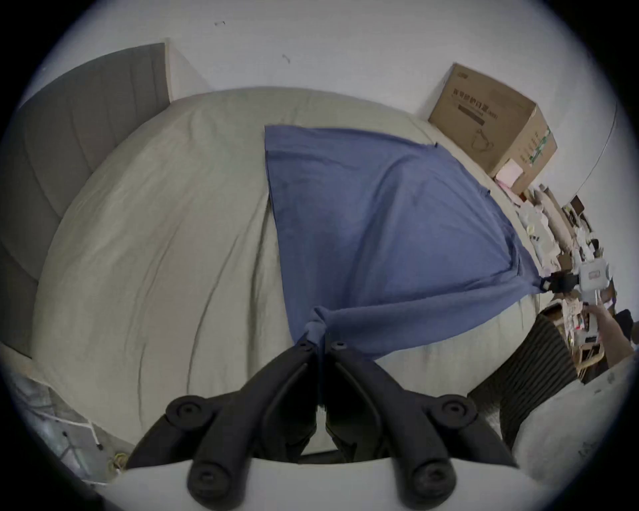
Q: Looking at this photo, what's the depth of point (213, 354) in millimetres? No need to be exact.
A: About 128 millimetres from the camera.
Q: From this vantage point, how far off is point (313, 145) in millimetres? No need to be exact.
A: The camera is 318 millimetres from point (313, 145).
Q: Give me the range from the camera to point (288, 131). Answer in millimetres. No need to be exact.
A: Its depth is about 342 millimetres.
Q: What depth would a depth sensor at the camera report for point (267, 338) in millimetres? No need to be exact.
A: Roughly 146 millimetres from the viewpoint.
Q: From this vantage point, how far off is point (418, 285) in millimetres? No need to be exact.
A: I'd estimate 202 millimetres.
